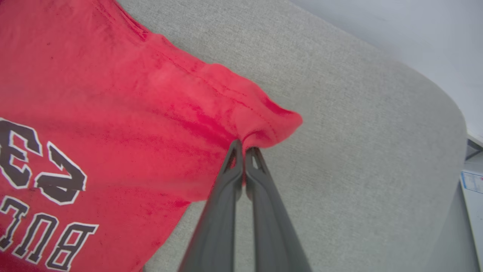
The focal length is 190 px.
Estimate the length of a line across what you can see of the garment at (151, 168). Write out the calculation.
Actual size ≈ 23.8 cm
Opposite edges: (151, 31), (151, 257)
Apparent size = 257 - 31 = 226 px
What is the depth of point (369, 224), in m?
0.228
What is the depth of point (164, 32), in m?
0.199
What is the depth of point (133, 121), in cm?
18.1
